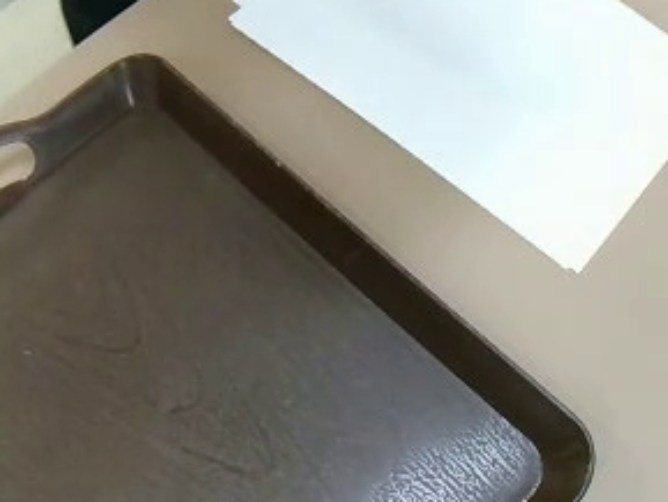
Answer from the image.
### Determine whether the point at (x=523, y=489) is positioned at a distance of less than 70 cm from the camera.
yes

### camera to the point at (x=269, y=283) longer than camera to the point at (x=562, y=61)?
no

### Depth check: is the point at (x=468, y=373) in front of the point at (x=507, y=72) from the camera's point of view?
yes

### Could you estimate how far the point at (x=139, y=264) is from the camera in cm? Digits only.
49.1

